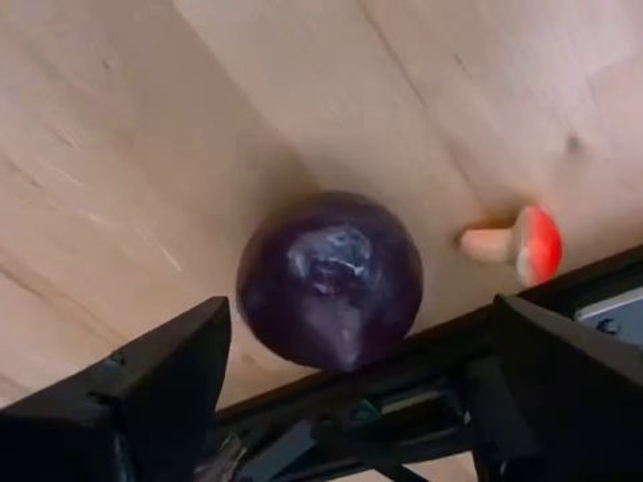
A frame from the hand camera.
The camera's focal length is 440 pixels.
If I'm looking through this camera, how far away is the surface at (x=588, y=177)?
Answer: 162 millimetres
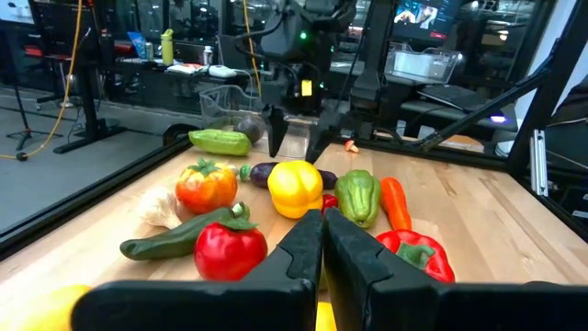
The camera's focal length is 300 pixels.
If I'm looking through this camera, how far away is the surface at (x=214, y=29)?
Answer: 3340 millimetres
